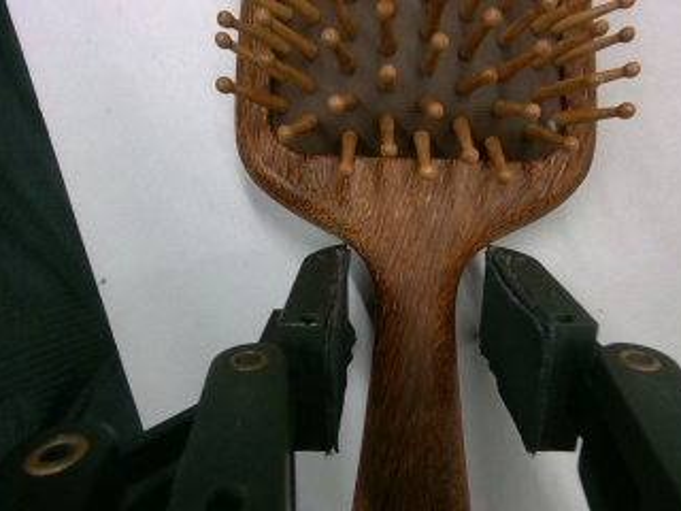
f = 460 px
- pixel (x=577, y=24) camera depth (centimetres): 9
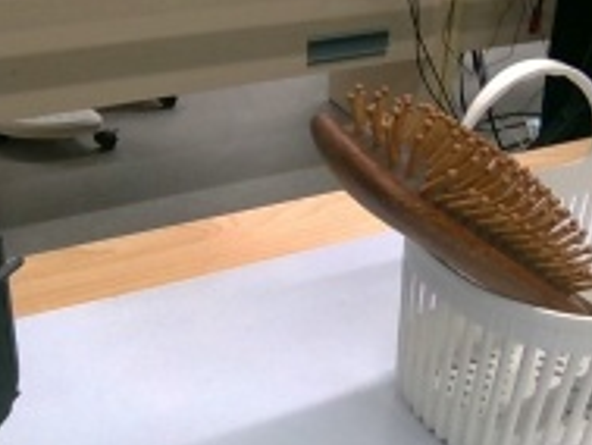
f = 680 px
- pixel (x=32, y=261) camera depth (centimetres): 47
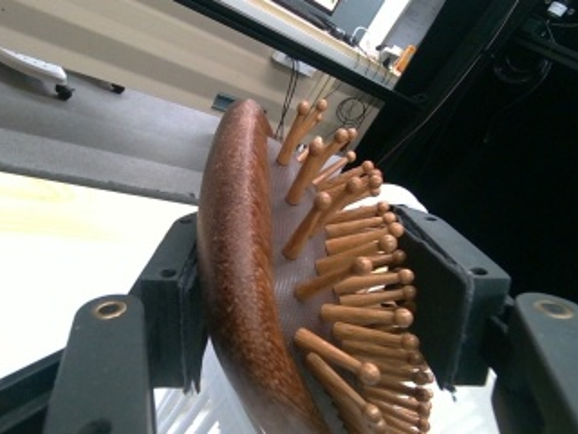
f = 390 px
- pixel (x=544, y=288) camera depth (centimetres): 121
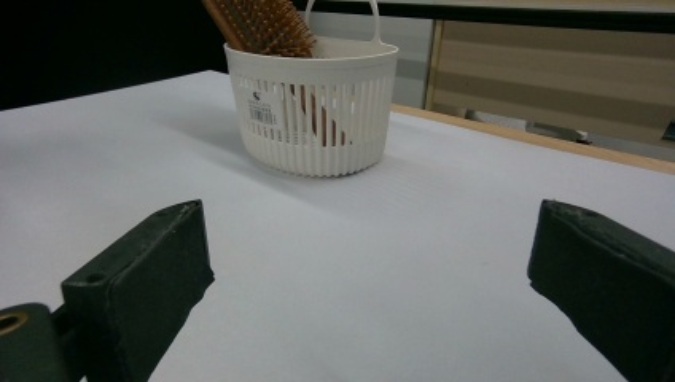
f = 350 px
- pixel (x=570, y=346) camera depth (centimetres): 16
